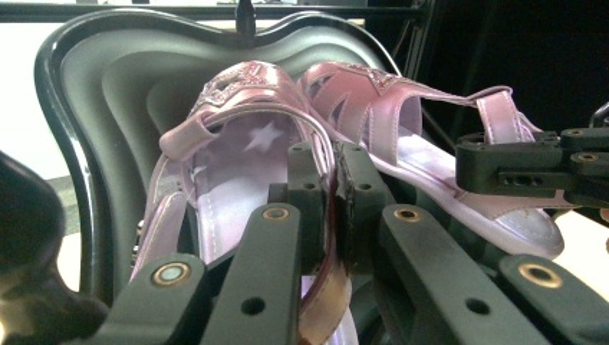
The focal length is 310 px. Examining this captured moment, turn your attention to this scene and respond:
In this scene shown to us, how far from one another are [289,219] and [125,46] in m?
0.20

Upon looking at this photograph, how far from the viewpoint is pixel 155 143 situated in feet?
0.59

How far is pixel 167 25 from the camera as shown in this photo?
228 mm

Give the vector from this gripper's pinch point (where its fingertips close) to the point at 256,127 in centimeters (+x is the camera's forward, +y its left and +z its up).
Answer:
(2.7, 3.1, 2.2)

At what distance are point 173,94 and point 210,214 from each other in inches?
4.14

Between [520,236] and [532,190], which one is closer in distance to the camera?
[532,190]

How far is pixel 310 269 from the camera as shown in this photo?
88 millimetres

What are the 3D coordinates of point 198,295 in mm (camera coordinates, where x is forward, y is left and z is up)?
(57, 19, -22)

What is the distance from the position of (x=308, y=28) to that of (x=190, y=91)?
14.1 cm

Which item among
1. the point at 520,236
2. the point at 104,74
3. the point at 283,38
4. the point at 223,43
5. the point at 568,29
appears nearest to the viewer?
the point at 520,236

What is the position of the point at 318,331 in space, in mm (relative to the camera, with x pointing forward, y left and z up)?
(88, -4, -45)

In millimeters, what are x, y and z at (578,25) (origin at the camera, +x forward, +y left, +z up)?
(990, -874, 471)

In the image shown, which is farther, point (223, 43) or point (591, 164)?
point (223, 43)

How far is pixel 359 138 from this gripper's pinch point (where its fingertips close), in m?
0.08

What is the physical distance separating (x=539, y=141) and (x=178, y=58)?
0.22m

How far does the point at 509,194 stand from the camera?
0.14m

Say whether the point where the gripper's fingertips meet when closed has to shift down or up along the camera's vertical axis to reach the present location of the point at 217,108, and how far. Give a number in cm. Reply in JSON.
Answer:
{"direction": "up", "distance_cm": 2.7}

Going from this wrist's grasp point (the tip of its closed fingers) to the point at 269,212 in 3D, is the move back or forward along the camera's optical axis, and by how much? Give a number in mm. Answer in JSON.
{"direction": "back", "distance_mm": 31}

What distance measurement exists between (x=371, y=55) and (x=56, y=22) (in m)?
0.77

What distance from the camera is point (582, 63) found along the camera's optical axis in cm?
99.6

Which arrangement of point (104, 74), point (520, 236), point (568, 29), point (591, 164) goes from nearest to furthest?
1. point (591, 164)
2. point (520, 236)
3. point (104, 74)
4. point (568, 29)

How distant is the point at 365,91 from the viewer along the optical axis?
181 mm

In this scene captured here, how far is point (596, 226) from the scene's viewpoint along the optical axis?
1.355 ft

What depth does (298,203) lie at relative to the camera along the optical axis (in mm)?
87

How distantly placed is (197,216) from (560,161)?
0.16 meters

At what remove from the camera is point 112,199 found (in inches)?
6.20

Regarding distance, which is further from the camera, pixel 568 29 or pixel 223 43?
pixel 568 29
